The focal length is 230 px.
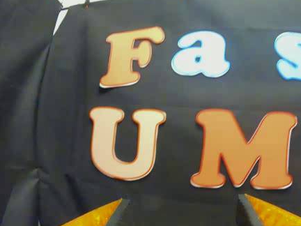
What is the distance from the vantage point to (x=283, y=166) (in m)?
0.583

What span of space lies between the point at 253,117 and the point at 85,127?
611mm

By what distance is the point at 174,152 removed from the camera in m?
0.720

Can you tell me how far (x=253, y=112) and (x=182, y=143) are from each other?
25.9 cm

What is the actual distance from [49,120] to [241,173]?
2.505 feet

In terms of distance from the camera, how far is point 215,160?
663 millimetres

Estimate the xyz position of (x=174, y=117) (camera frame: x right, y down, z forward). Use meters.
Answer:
(0.079, 0.018, 0.738)

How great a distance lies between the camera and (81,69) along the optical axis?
930 mm

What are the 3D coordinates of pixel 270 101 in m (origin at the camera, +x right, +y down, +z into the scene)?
(0.381, -0.038, 0.635)

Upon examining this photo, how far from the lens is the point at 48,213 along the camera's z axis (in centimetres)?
80.6

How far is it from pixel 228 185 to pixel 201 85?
15.08 inches

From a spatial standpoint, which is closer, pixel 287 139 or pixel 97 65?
pixel 287 139

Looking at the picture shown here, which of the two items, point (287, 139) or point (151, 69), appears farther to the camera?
point (151, 69)

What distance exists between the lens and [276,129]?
603mm

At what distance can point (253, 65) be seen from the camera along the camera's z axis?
2.196ft

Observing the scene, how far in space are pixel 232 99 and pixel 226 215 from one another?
1.404 feet

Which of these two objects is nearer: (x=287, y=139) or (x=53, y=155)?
(x=287, y=139)

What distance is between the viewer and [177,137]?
0.723 meters

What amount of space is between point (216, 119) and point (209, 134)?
60 millimetres

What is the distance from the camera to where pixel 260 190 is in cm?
60.2

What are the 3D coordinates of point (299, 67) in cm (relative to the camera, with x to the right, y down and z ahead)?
(49.9, -17.0, 61.2)
